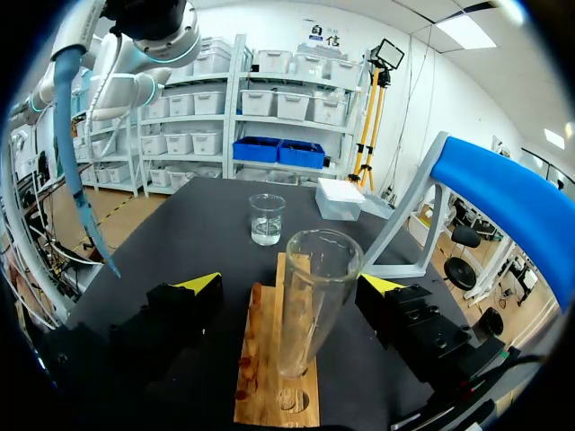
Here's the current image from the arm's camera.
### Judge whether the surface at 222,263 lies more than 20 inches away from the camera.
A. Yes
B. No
B.

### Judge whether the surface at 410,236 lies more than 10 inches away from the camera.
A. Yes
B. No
A.

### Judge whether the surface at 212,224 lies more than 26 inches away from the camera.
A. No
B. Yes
A.

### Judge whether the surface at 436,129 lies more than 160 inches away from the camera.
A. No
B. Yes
A.

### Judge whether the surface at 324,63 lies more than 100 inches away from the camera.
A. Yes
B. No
B.

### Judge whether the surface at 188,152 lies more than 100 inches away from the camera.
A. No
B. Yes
A.

